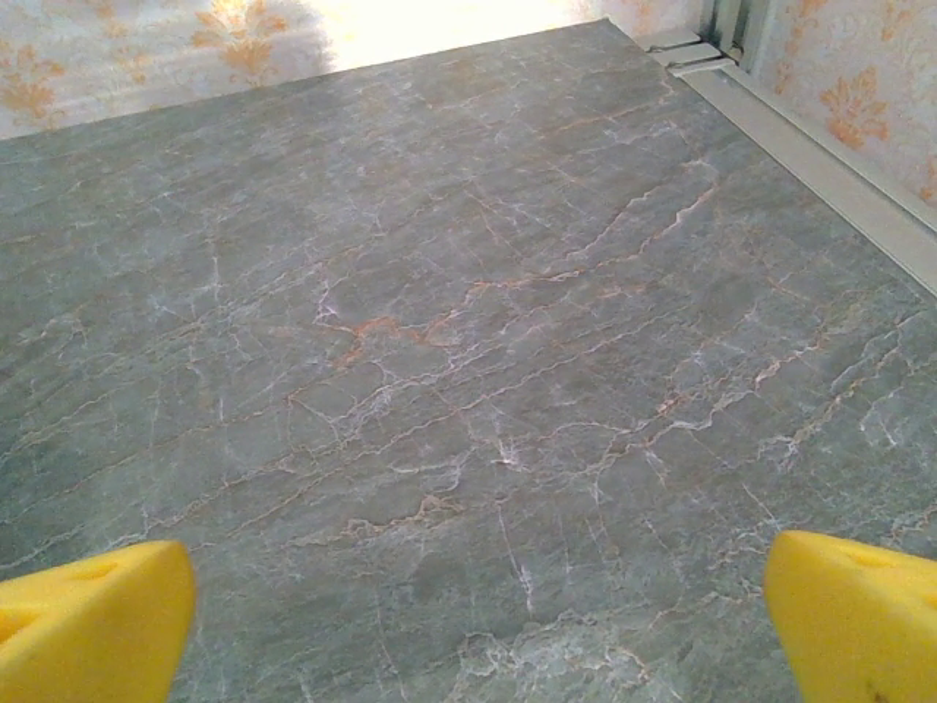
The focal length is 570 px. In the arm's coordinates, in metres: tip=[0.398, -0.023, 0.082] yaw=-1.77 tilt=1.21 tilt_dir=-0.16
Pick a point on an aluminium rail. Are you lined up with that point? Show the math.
Aluminium rail: at (822, 153)
Spot straight below the gripper: (506, 671)
Offset right in the picture: about 0.182 m
Offset up in the picture: about 0.250 m
Picture right, in the arm's axes = (cos(yaw), sin(yaw)) = (cos(-1.77), sin(-1.77)) = (-0.198, -0.980)
Picture up, in the arm's axes = (-sin(yaw), cos(yaw)) = (0.980, -0.198)
Move = offset right * picture right + offset up * picture up = 0.182 * (-0.198, -0.980) + 0.250 * (0.980, -0.198) = (0.209, -0.228) m
Goal = tip + move = (0.398, -0.023) + (0.209, -0.228) = (0.607, -0.251) m
Distance to move = sqrt(0.209^2 + (-0.228)^2) = 0.309 m
Lined up (within 0.02 m)? 0.309 >= 0.02, so no
